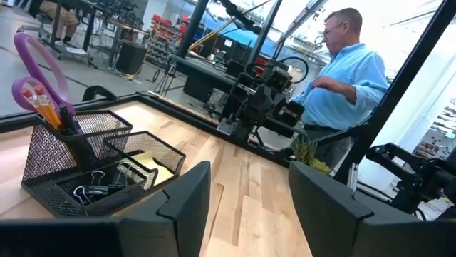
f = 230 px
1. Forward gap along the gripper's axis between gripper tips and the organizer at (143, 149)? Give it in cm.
26.1cm
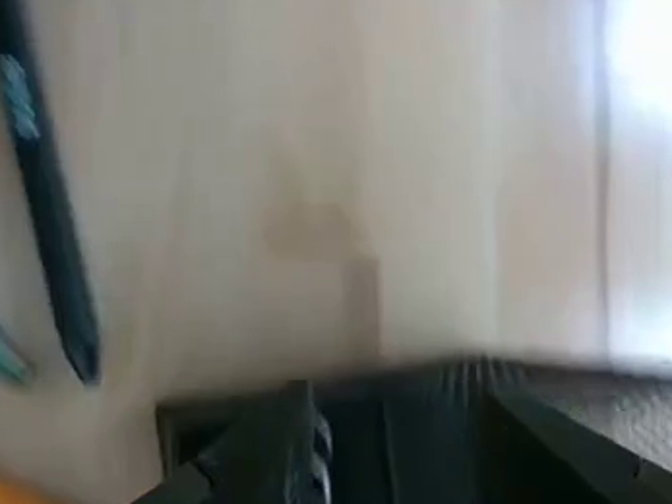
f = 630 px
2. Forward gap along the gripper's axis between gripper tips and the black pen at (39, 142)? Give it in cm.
6.9cm
